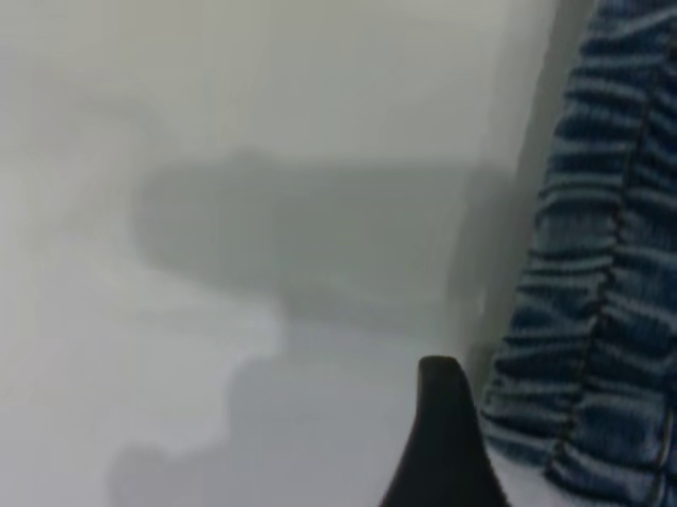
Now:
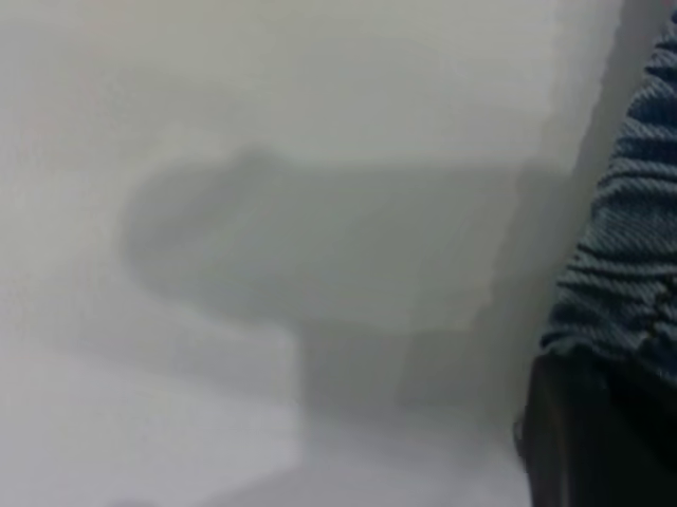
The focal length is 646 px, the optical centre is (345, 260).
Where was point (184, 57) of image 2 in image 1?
[160, 86]
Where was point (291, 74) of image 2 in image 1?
[250, 96]
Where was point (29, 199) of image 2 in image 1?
[39, 209]
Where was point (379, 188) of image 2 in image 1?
[327, 186]
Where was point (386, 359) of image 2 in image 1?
[340, 326]
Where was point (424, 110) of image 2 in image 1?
[361, 120]
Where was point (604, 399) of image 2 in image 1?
on the gripper
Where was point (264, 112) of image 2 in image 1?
[229, 128]
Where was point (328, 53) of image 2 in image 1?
[279, 77]
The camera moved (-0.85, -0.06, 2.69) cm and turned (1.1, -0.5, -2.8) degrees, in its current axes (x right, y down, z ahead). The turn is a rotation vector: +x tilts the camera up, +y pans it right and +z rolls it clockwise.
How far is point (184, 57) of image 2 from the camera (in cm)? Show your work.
Match in image 1: (160, 86)
Lens distortion: small
With the camera's turn undone = (160, 86) rotated by (-1.1, 0.5, 2.8) degrees = (175, 91)
Parallax in y = 91 - 57 = 34 px
Pixels from centre = 91 - 260 = -169 px
Depth = (focal length · move down - pixels from centre · move ahead) / parallax = (646 · (-0.06) - (-169) · 2.69) / 34 = (-38.76 - (-454.61)) / 34 = 415.85 / 34 = 12.2 cm
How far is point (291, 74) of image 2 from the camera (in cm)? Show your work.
Match in image 1: (250, 96)
Lens distortion: small
With the camera's turn undone = (250, 96) rotated by (-1.1, 0.5, 2.8) degrees = (264, 105)
Parallax in y = 105 - 74 = 31 px
Pixels from centre = 105 - 260 = -155 px
Depth = (focal length · move down - pixels from centre · move ahead) / parallax = (646 · (-0.06) - (-155) · 2.69) / 31 = (-38.76 - (-416.95)) / 31 = 378.19 / 31 = 12.2 cm
